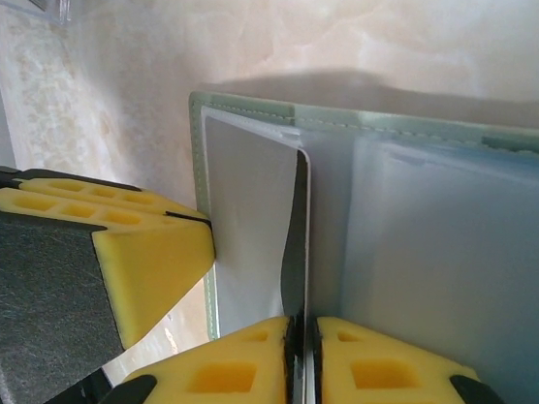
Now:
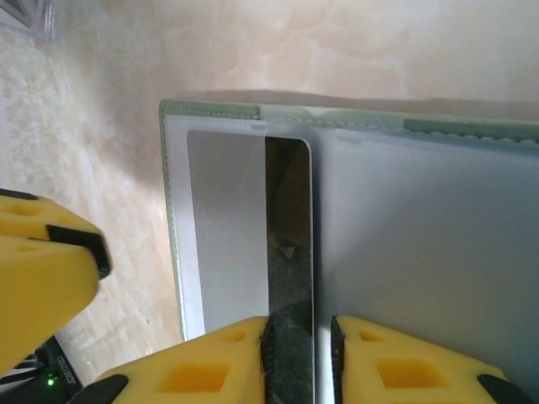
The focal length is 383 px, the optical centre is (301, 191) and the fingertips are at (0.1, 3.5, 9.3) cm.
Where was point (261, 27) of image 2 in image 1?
[300, 14]
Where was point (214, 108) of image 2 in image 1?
[245, 105]
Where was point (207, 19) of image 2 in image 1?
[238, 4]
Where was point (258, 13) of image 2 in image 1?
out of view
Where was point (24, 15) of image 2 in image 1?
out of view
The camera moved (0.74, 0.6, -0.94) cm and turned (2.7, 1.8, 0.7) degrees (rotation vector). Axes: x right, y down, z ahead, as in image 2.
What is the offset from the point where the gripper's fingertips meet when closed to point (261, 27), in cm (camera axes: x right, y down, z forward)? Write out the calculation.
Match in image 1: (300, 14)
Lens distortion: small
Without the rotation = (300, 14) rotated by (-2.7, -1.8, -0.7) degrees = (286, 35)
Parallax in x = 286 - 261 = 25 px
Pixels from centre = 286 - 301 = -15 px
Depth = (focal length * move right - pixels from centre * move ahead) / parallax = (383 * 0.74 - (-15) * (-0.94)) / 25 = (283.42 - 14.1) / 25 = 269.32 / 25 = 10.8 cm
Right of the camera = (x - centre x) * depth / focal length = (261 - 301) * 10.8 / 383 = -1.1 cm
Down from the camera = (y - centre y) * depth / focal length = (27 - 191) * 10.8 / 383 = -4.6 cm
Offset = (right, down, depth) - fingertips = (-1.1, -4.6, 10.8) - (0.1, 3.5, 9.3) = (-1.2, -8.1, 1.5) cm
Would closing now pinch that exact spot? no
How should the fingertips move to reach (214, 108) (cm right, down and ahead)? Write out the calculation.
Match in image 1: (245, 105)
Lens distortion: small
Without the rotation = (245, 105) rotated by (-2.7, -1.8, -0.7) degrees = (232, 124)
Parallax in x = 232 - 214 = 18 px
Pixels from centre = 232 - 301 = -69 px
Depth = (focal length * move right - pixels from centre * move ahead) / parallax = (383 * 0.74 - (-69) * (-0.94)) / 18 = (283.42 - 64.86) / 18 = 218.56 / 18 = 12.1 cm
Right of the camera = (x - centre x) * depth / focal length = (214 - 301) * 12.1 / 383 = -2.7 cm
Down from the camera = (y - centre y) * depth / focal length = (108 - 191) * 12.1 / 383 = -2.6 cm
Offset = (right, down, depth) - fingertips = (-2.7, -2.6, 12.1) - (0.1, 3.5, 9.3) = (-2.8, -6.1, 2.8) cm
Would closing now pinch that exact spot? no
